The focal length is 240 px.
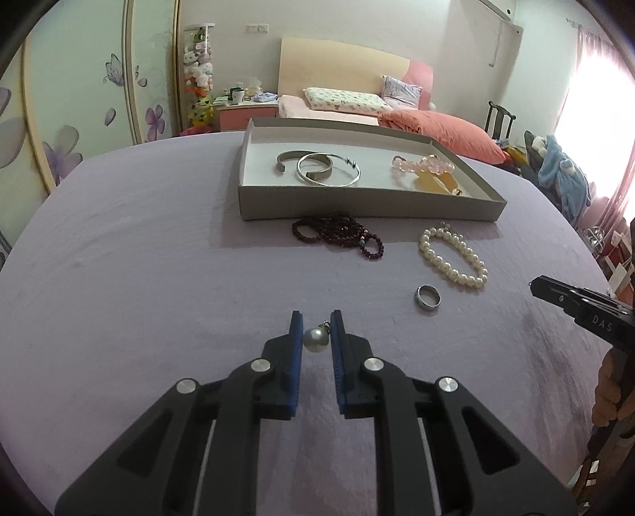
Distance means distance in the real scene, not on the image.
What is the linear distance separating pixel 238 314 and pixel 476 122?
339.9cm

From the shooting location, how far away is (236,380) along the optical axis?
6.3 centimetres

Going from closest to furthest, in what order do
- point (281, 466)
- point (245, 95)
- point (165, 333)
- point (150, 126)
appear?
point (281, 466)
point (165, 333)
point (150, 126)
point (245, 95)

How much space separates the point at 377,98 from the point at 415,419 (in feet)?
7.32

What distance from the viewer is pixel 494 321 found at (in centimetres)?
16.4

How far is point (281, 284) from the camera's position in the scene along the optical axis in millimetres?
167

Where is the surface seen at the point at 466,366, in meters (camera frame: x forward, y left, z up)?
(0.136, -0.106, -0.076)

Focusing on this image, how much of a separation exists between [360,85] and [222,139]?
2.05 m

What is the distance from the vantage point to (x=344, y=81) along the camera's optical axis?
5.644 ft

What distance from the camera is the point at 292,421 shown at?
0.354 feet

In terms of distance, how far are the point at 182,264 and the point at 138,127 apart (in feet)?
4.81

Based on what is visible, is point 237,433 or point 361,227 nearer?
point 237,433

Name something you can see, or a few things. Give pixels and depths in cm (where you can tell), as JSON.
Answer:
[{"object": "grey tray", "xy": [370, 204], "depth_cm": 21.5}, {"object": "silver ring", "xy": [428, 297]}, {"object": "pink bead bracelet", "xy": [420, 165]}, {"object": "purple cloth", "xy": [139, 278], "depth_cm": 15.1}, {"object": "dark red bead string", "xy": [341, 234]}, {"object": "white pearl bracelet", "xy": [452, 256]}]

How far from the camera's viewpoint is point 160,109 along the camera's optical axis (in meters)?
1.24

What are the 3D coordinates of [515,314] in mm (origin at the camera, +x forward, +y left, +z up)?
(171, -189, -53)

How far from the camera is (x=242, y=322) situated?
0.472 ft

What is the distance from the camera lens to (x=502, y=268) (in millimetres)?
211

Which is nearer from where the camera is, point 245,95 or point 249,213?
point 249,213
